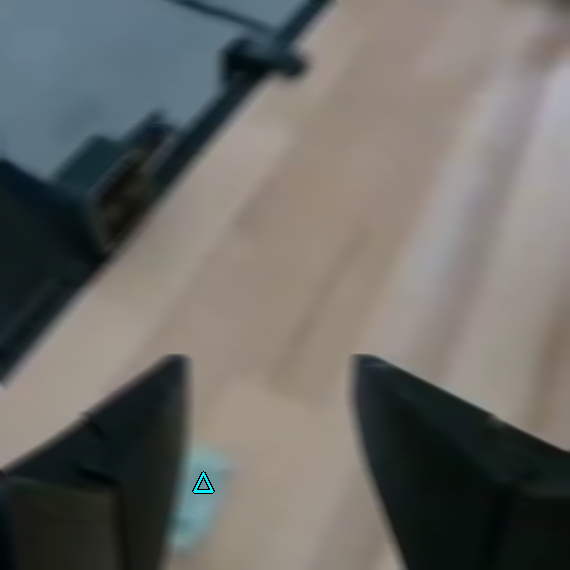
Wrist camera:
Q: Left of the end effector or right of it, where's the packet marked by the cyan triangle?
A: Left.
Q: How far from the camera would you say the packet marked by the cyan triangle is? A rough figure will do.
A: 22 cm.
